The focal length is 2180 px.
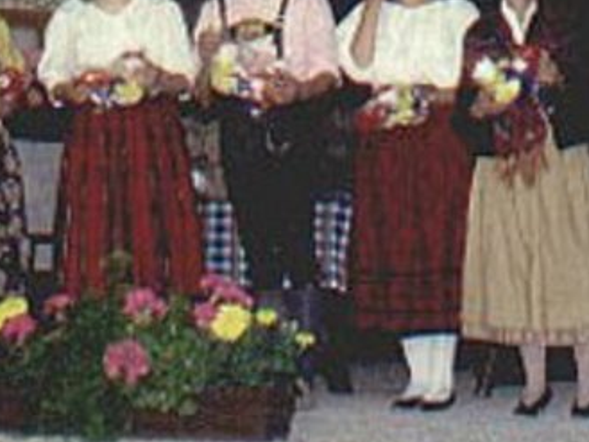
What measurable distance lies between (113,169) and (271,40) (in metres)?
0.82

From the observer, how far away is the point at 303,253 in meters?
9.07

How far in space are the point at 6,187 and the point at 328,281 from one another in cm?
143

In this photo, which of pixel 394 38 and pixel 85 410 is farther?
pixel 394 38

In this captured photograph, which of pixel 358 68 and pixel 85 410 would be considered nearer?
pixel 85 410

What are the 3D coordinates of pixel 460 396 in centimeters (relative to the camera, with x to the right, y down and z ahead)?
(68, 72, 899)

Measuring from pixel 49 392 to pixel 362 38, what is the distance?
6.97 feet

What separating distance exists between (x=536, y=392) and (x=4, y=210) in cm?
229

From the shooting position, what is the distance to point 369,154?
8387mm

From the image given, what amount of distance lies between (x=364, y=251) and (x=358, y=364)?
3.40 meters

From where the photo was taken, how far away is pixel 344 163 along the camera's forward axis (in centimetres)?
934

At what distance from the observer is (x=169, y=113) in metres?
8.46

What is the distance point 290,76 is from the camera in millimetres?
8521

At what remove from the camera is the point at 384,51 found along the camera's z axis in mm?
8367

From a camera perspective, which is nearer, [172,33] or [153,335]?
[153,335]

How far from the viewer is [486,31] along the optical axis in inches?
315

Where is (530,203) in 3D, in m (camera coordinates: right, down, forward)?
(0.87, -0.07, 7.98)

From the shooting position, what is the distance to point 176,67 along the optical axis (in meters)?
8.50

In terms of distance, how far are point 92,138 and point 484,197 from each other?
1.53 meters

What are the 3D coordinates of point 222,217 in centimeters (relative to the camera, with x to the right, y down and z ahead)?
(-31, -2, 954)

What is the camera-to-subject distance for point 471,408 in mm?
8300
